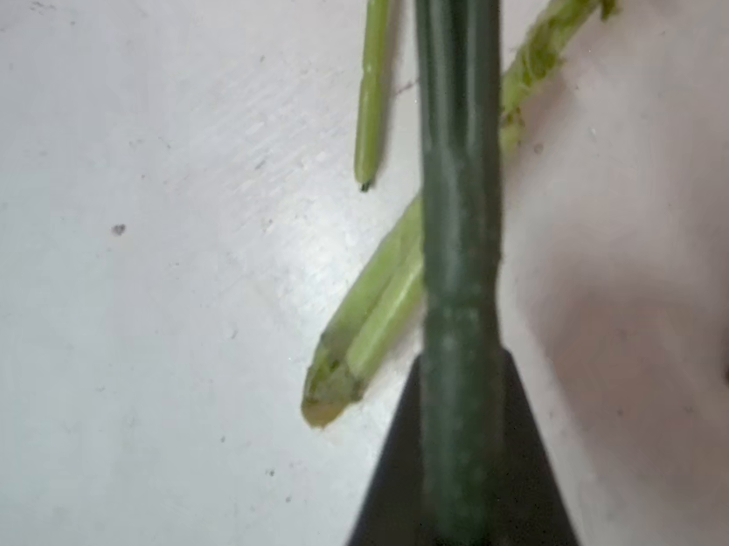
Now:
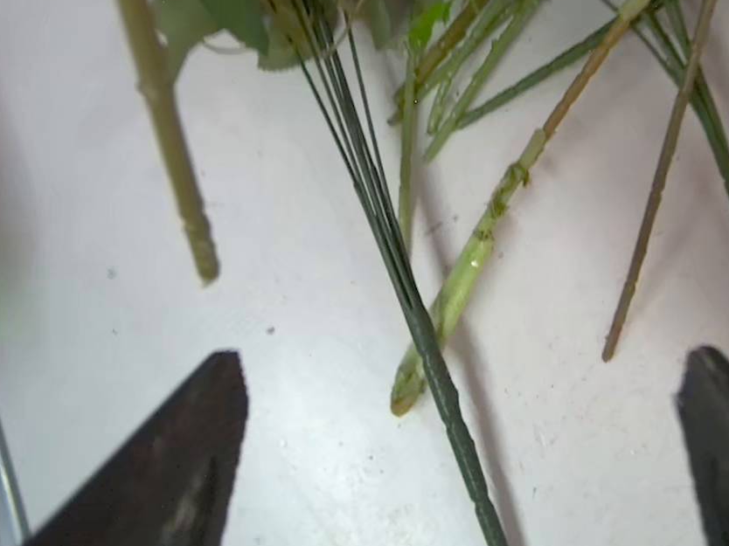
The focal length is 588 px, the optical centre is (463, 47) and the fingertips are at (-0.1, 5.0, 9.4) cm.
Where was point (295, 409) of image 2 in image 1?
[153, 366]
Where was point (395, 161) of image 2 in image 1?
out of view
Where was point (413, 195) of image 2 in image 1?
[388, 11]
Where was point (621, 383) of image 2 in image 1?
out of view
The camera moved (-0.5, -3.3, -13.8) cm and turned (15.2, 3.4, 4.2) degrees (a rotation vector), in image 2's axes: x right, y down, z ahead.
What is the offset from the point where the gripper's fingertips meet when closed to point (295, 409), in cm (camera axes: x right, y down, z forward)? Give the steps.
Same point in image 1: (153, 366)
Lens distortion: small
Without the rotation = (153, 366) rotated by (-15.2, -3.4, -4.2) degrees = (67, 660)
Parallax in y = 660 - 409 = 251 px
Pixels from centre = 660 - 47 = 613 px
Depth = (focal length × move down - pixels from centre × move ahead) / parallax = (588 × (-3.3) - 613 × (-13.8)) / 251 = (-1940.4 - (-8459.4)) / 251 = 6519 / 251 = 26.0 cm
Right of the camera ≈ -7.4 cm
Down from the camera ≈ 15.0 cm
From the fingertips = (right, down, depth) - fingertips = (-7.4, 15.0, 26.0) - (-0.1, 5.0, 9.4) = (-7.3, 10.0, 16.6) cm
Would the fingertips close on that exact spot? no
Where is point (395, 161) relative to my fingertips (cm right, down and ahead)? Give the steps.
Same point in image 1: out of view, so can't triangulate
Depth ≈ 28.5 cm
Right of the camera ≈ -3.3 cm
Down from the camera ≈ 5.2 cm
From the fingertips = (right, down, depth) - fingertips = (-3.3, 5.2, 28.5) - (-0.1, 5.0, 9.4) = (-3.2, 0.2, 19.1) cm
Would the fingertips close on that exact spot? no
